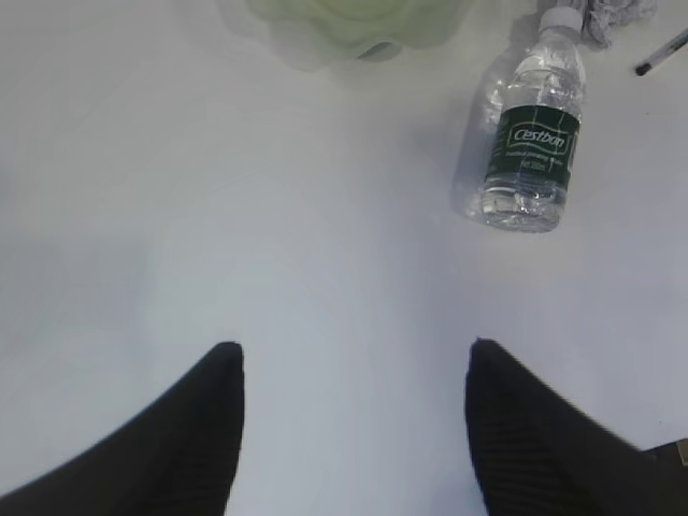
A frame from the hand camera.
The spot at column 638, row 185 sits 43.9 centimeters from the camera.
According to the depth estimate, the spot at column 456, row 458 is 40.6 centimeters from the camera.
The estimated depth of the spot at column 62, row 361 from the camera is 42.5 centimeters.
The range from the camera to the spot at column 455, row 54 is 46.2 centimeters.
